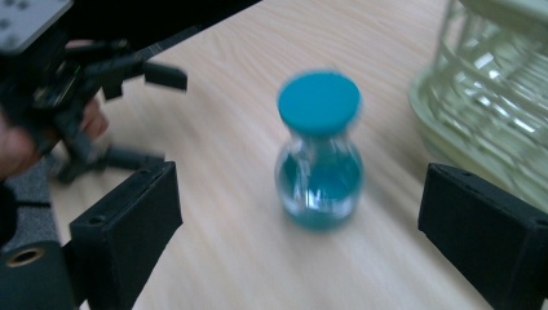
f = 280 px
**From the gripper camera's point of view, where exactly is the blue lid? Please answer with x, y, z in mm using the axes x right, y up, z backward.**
24, 29, -144

